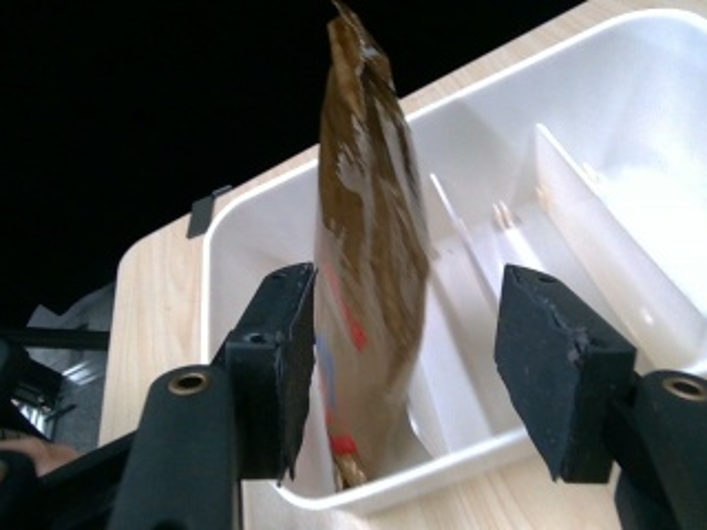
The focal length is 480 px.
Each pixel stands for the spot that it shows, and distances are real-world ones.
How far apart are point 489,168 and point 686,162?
9.4 cm

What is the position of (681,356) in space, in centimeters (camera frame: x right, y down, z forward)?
(13.4, 3.7, 19.3)

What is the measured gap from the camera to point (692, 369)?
0.510 feet

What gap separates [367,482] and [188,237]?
0.933 ft

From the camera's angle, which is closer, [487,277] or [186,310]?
[487,277]

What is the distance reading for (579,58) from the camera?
0.220 metres

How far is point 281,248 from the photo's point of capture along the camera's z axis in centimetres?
26.9

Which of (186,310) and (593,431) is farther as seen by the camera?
(186,310)

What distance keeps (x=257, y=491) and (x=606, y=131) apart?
0.263 meters

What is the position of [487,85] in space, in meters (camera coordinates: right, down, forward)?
(0.062, -0.083, 0.221)

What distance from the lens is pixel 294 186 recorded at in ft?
0.794

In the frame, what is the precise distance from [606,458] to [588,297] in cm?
17.7

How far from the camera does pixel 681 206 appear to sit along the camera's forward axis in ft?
0.790

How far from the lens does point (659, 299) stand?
0.622 ft

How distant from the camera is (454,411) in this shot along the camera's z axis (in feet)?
0.763

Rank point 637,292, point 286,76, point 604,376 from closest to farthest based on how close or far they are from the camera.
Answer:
point 604,376, point 637,292, point 286,76

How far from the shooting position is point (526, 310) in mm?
88

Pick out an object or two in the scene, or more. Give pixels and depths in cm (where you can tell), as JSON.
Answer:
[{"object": "white bin", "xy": [666, 142], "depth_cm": 23.9}, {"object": "thin divider", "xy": [599, 237], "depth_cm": 21.7}, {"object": "brown pouch", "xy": [367, 255]}]
